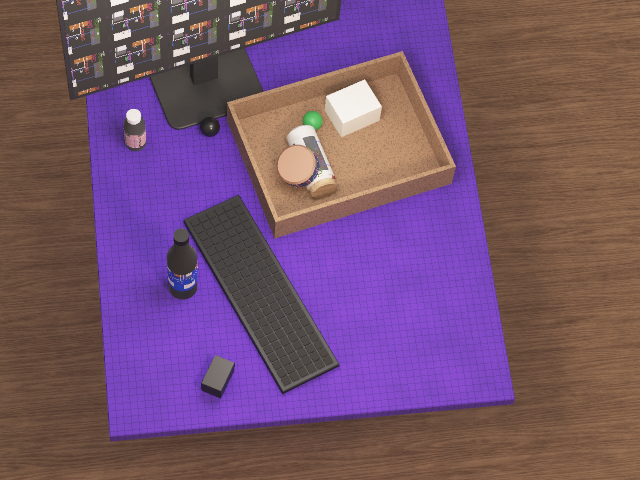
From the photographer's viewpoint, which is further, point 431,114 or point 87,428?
point 87,428

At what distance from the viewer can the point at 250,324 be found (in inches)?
141.42

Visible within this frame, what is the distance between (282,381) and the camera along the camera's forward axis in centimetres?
354.0

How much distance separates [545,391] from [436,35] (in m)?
0.909

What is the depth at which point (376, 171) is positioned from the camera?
12.408ft

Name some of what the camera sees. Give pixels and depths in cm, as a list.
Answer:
- bottle (134, 130): 370.2 cm
- ball (313, 119): 378.4 cm

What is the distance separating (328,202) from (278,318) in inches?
10.37

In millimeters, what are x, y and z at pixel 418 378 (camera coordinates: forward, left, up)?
(3577, -198, -278)

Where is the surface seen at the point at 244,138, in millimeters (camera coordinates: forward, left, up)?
(3718, 158, 212)

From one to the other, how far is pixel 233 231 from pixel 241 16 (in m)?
0.442

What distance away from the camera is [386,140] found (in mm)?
3817

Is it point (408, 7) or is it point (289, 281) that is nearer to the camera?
point (289, 281)

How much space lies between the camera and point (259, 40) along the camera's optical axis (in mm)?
3767

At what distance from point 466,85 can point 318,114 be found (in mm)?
918

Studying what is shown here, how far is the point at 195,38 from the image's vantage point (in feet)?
12.024

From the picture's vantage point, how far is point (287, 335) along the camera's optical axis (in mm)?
3589

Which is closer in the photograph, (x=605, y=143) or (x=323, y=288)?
(x=323, y=288)

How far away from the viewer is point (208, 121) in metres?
3.769
